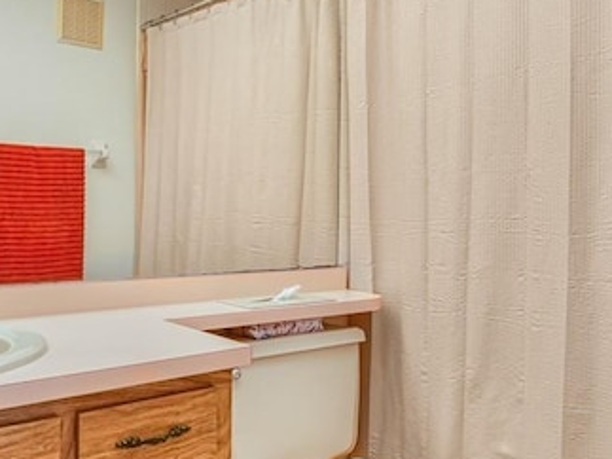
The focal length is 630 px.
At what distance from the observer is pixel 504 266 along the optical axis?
1.63 m

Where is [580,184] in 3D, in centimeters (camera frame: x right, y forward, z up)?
(63, 147, 10)

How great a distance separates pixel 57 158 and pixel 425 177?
994 millimetres

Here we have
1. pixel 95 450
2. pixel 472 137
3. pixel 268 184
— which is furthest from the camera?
pixel 268 184

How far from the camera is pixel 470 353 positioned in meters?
1.69

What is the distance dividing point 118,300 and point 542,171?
1092 mm

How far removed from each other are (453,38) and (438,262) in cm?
61

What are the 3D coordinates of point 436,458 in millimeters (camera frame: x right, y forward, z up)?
(363, 1776, -639)

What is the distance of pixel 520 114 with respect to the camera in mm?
1593

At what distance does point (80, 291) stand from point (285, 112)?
2.84 feet

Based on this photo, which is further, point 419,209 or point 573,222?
point 419,209

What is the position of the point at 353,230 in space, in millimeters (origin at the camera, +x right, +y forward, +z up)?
(146, 1983, -3)

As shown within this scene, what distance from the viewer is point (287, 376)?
1.67 meters

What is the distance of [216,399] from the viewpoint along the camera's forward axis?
117 cm

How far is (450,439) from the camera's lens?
1742 mm

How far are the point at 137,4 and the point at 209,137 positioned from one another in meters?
0.42

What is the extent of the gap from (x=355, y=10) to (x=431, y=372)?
1109mm

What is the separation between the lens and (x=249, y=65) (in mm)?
1987

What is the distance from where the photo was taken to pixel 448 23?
1.74 metres

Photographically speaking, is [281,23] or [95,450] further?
[281,23]

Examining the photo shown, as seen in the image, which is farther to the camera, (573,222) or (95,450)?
(573,222)

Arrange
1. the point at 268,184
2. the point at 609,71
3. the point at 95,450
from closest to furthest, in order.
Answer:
the point at 95,450 < the point at 609,71 < the point at 268,184

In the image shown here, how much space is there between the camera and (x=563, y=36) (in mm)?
1487
